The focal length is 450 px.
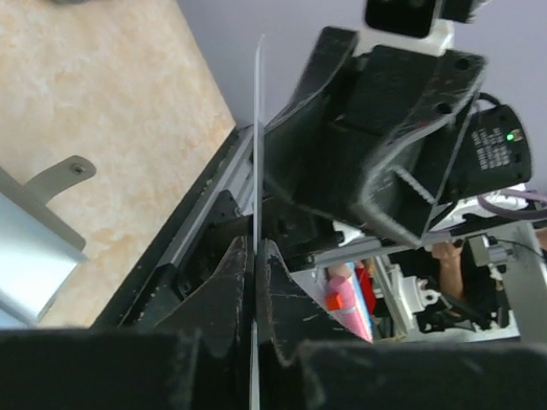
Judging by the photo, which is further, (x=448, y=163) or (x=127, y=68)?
(x=127, y=68)

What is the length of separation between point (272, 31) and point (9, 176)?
49.5 cm

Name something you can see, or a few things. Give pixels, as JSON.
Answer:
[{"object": "card", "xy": [259, 151]}]

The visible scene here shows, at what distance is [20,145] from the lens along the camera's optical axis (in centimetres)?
33.3

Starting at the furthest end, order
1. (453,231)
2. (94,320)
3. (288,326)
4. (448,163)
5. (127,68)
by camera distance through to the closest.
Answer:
(453,231), (127,68), (94,320), (448,163), (288,326)

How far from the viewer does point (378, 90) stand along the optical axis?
241mm

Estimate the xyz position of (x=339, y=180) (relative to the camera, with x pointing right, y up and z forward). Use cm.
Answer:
(3.4, 1.3, 23.8)

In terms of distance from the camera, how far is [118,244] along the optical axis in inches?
16.01

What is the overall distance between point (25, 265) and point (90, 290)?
0.083 metres

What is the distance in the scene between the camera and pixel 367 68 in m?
0.246

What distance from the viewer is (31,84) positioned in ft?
1.176

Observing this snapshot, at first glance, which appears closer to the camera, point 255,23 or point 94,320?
point 94,320

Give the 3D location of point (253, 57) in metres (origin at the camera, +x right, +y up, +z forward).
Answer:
(-0.033, 0.236, 0.714)

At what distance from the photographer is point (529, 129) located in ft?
2.308

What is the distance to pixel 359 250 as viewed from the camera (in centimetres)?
84.2

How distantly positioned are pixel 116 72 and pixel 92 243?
0.195 meters

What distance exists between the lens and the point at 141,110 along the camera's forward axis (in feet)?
1.620

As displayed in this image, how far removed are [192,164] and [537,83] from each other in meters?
0.512
